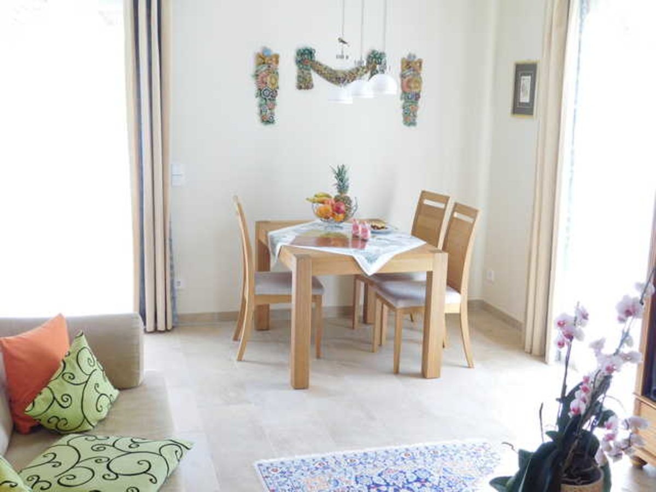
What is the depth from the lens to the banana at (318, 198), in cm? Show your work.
Opposite edges: (306, 198), (332, 197)
Real size across the view ≈ 17.7 cm
Size in the image = √((332 − 306)² + (198 − 197)²) = 26 px
Focal length ≈ 760 px
Distance from the camera = focal length × real size ÷ size in the image = 760 × 17.7 ÷ 26 = 517.4 cm
